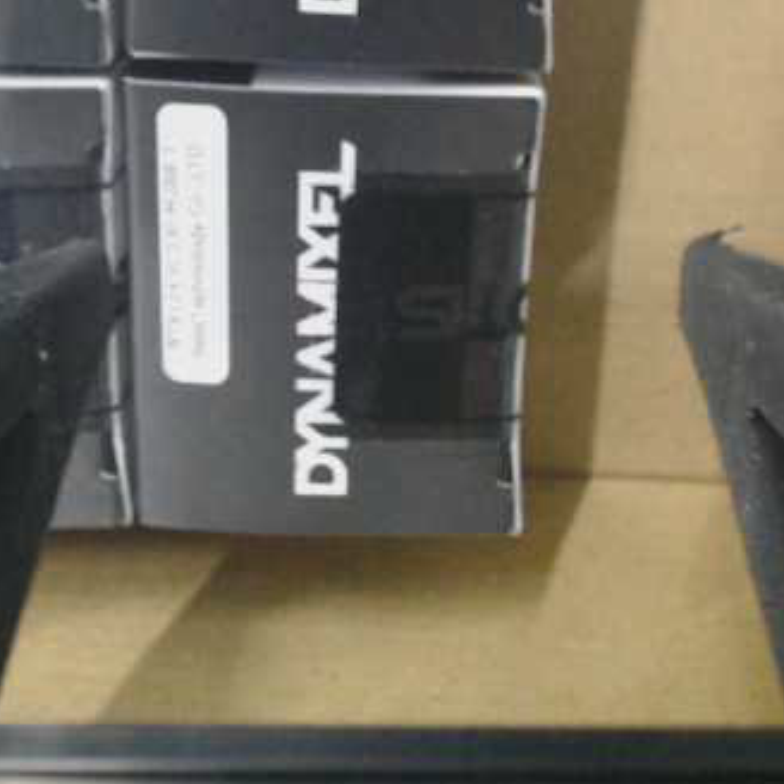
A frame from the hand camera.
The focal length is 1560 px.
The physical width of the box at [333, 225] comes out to 1.8 inches.
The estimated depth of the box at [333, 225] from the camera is 7.2 inches.
